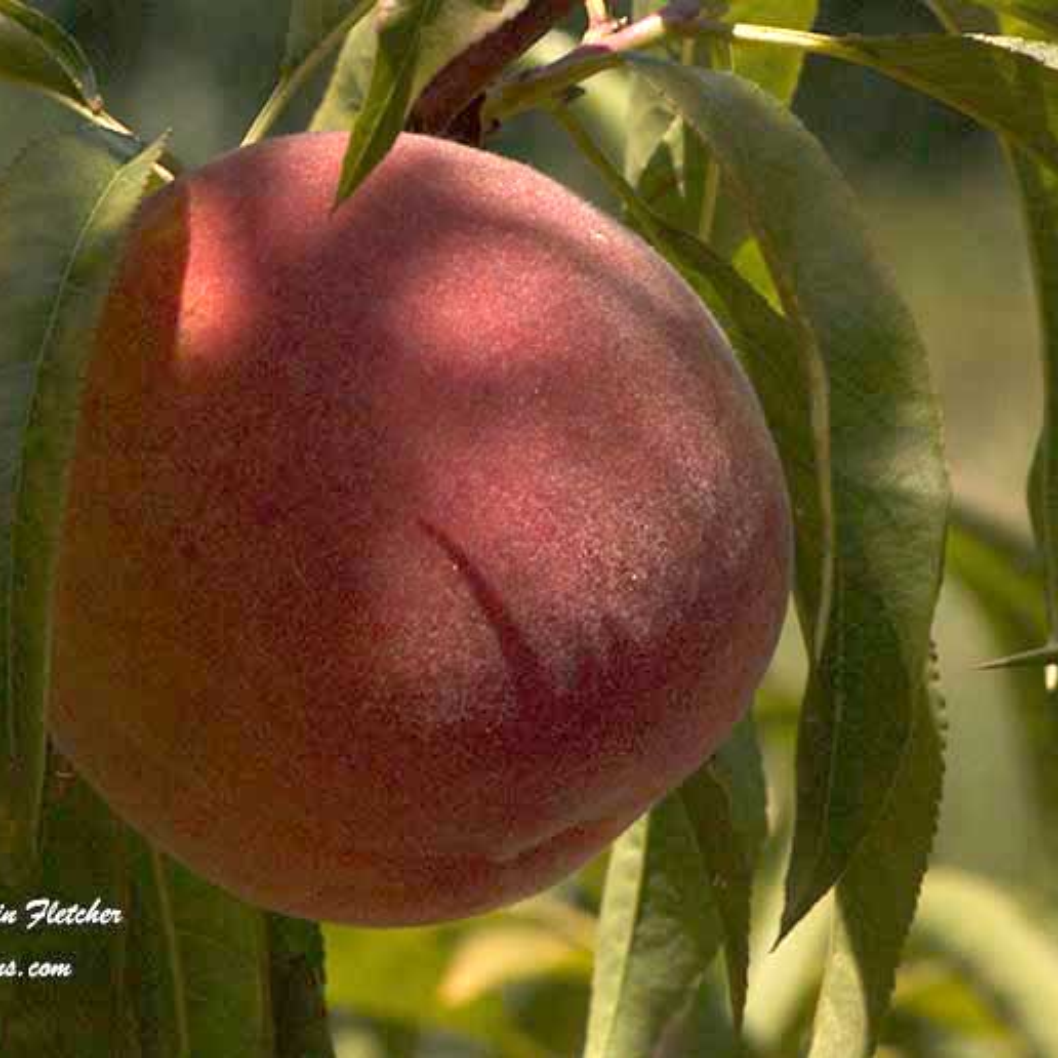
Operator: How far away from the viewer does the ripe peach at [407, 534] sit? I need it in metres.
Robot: Approx. 0.346 metres.
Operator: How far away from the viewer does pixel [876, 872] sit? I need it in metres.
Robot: Approx. 0.416 metres.
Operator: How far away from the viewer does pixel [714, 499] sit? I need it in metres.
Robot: Approx. 0.361 metres.
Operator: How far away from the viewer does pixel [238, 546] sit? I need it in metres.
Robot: Approx. 0.345 metres.
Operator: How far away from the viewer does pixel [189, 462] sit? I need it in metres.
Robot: Approx. 0.348 metres.
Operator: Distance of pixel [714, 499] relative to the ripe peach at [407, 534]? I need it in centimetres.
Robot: Approx. 3.4 centimetres.
